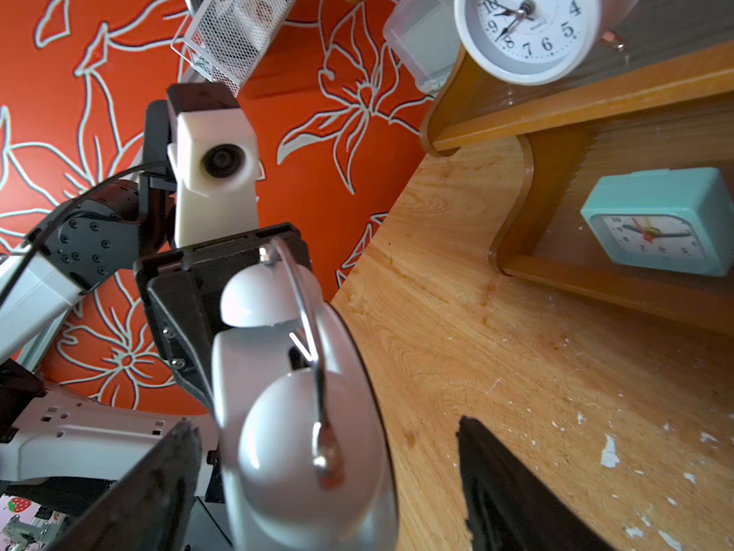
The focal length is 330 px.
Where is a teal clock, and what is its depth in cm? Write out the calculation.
Pixel: (660, 216)
Endpoints: (663, 169), (663, 269)
Apparent size = 269 - 169 = 100 px
Actual size ~ 6.4 cm
Distance = focal length * actual size / apparent size = 330 * 6.4 / 100 = 21.1 cm
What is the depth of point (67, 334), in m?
0.613
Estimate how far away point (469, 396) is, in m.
0.318
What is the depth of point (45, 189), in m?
0.548
